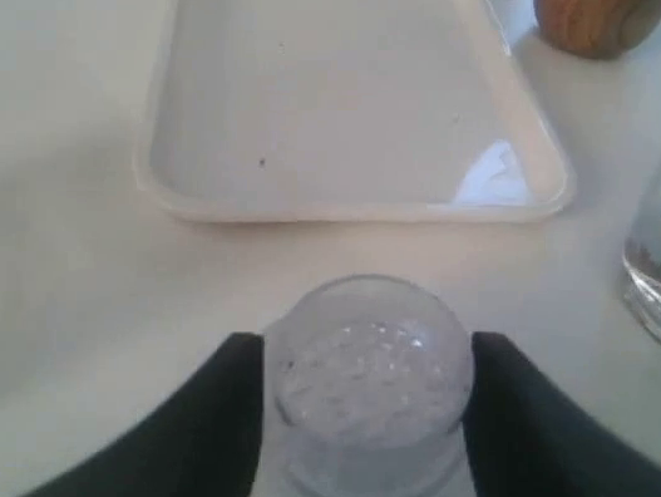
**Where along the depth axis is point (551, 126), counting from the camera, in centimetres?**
30.1

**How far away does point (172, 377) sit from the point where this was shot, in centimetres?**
19.5

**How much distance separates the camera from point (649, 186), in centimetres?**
27.7

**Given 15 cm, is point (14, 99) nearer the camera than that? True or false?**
false

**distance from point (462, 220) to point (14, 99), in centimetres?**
19.7

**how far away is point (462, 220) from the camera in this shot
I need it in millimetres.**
247

